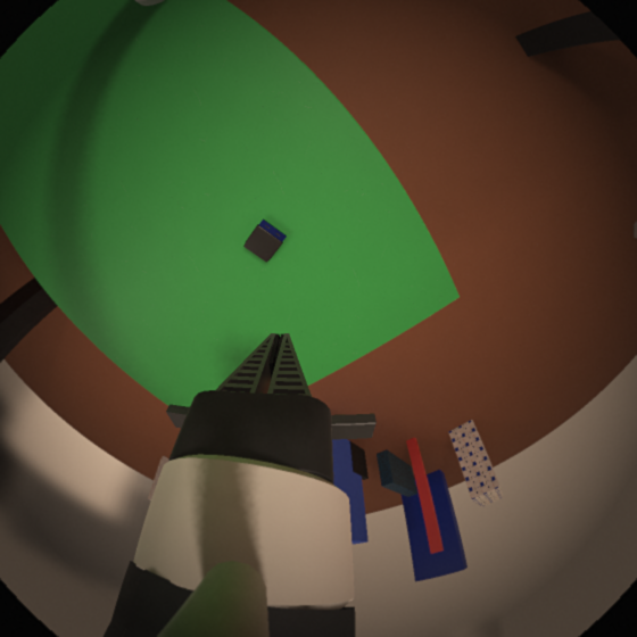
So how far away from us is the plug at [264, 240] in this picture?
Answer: Around 11.2in
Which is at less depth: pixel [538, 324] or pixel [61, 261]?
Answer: Pixel [61, 261]
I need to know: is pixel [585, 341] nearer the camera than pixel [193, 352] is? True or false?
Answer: False
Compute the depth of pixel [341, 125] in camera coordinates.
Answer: Around 8.7in
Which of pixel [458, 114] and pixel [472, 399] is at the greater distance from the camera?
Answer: Pixel [472, 399]
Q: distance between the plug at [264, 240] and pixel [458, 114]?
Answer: Around 44.8in
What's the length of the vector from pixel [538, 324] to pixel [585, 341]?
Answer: Around 40.3in
